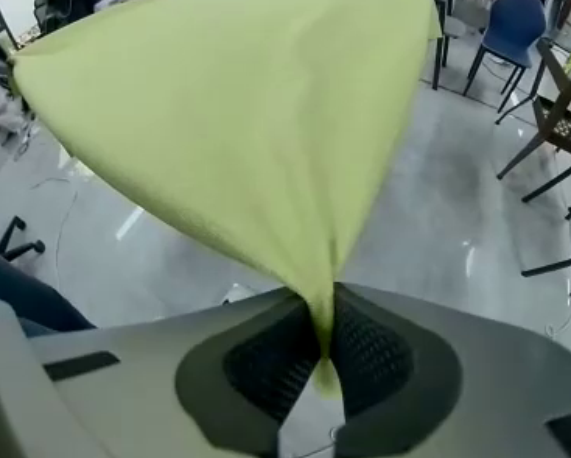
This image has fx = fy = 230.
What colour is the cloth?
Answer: The cloth is yellow-green.
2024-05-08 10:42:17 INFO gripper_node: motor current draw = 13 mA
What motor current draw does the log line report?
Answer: The log line reports a motor current draw of 13 mA.
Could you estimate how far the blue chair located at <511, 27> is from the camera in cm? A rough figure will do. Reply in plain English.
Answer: The camera sees the blue chair located at <511, 27> at a depth of 102 cm.
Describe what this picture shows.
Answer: A gripper with dark, textured finger pads pinches a cloth above a shiny grey floor, with chairs in the background.
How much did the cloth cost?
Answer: The photo can't tell me what the cloth cost.
